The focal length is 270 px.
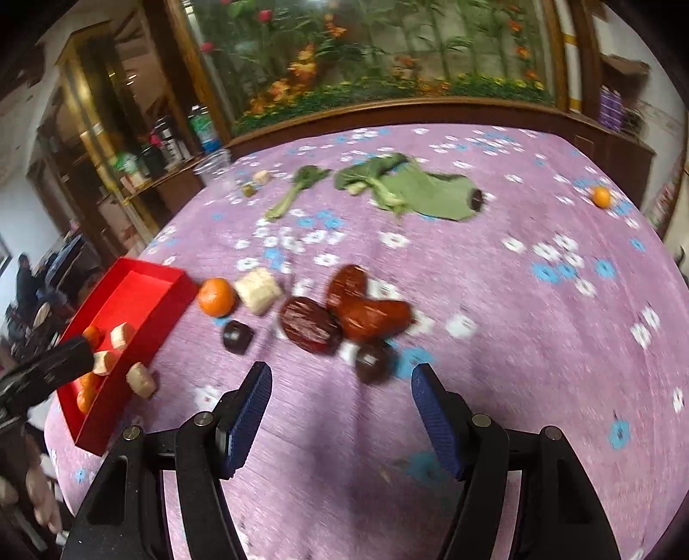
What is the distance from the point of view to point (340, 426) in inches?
5.62

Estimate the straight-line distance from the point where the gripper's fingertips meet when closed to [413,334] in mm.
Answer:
66

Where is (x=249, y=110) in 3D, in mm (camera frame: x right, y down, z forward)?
(-496, -1021, 1124)

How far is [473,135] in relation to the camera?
0.401m

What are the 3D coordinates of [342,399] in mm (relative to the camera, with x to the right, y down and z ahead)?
(1, 63, 154)

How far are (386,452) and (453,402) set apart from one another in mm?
68

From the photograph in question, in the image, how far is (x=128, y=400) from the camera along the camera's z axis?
19.0 cm

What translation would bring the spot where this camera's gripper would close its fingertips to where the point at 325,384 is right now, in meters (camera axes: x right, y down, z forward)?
(-0.011, 0.020, 0.035)

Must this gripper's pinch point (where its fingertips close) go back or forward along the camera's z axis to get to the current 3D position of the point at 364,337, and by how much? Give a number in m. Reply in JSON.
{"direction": "forward", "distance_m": 0.033}

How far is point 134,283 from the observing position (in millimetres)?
324

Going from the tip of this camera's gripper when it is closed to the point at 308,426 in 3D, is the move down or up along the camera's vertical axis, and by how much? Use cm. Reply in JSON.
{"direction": "down", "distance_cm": 4.2}

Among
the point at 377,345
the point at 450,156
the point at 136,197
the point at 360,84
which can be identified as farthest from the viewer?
the point at 136,197

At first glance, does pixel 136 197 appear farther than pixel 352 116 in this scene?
Yes

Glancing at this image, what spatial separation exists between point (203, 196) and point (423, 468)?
0.618 m

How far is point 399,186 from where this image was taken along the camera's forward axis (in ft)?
0.913

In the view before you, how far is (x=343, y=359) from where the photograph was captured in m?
0.173

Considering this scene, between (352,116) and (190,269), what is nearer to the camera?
(190,269)

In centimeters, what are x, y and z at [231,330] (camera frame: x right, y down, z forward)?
(-8.4, 2.6, 19.0)

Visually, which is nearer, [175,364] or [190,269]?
[175,364]

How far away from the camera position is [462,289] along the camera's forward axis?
0.186 meters

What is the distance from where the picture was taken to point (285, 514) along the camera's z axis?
0.363 feet

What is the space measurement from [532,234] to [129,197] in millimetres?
2291

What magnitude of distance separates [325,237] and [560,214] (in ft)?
0.900

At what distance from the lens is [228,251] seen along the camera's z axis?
0.309 m

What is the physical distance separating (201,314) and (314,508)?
20.8 centimetres

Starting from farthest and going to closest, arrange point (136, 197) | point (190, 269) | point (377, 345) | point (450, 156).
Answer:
point (136, 197), point (450, 156), point (190, 269), point (377, 345)

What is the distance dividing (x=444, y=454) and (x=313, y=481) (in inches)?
3.55
